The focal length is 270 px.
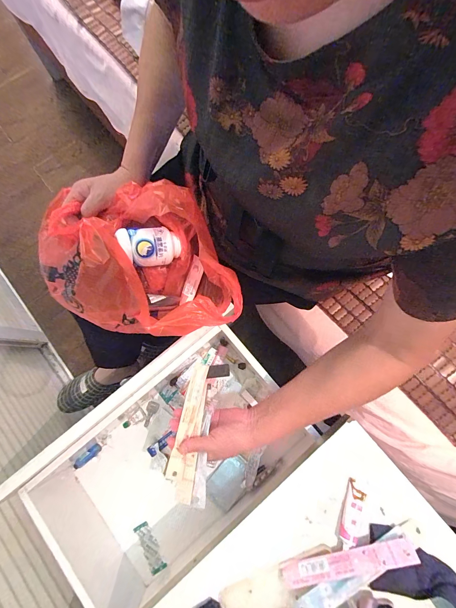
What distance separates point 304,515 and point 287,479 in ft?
0.174

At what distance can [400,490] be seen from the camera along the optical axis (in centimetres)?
40.0

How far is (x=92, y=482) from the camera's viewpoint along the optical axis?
0.570 metres

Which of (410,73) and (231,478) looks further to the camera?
(231,478)

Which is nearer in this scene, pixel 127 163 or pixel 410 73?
pixel 410 73

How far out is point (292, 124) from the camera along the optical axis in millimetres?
218

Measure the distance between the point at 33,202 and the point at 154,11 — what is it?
1052 millimetres

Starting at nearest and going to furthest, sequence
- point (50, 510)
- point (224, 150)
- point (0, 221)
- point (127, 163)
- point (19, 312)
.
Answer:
1. point (224, 150)
2. point (127, 163)
3. point (50, 510)
4. point (19, 312)
5. point (0, 221)

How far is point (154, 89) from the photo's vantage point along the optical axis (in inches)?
16.06

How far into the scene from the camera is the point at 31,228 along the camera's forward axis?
114.9 cm

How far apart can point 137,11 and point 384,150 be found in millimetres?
675

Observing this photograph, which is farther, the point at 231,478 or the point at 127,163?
the point at 231,478

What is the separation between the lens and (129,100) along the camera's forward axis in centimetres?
67.4

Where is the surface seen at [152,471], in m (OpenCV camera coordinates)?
(-0.162, 0.357, 0.580)

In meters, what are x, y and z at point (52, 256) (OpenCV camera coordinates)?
(-0.267, -0.072, 0.413)

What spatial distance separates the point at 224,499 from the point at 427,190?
61.9 centimetres

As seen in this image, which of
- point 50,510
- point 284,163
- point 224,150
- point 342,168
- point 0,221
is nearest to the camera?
point 342,168

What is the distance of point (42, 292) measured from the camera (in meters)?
1.063

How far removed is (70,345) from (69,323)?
90 millimetres

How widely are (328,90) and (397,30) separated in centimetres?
4.8

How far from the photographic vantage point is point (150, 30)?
1.277 ft

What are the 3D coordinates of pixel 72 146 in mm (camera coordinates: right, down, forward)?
(-694, -700, 1215)

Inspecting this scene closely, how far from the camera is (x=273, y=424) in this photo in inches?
15.12
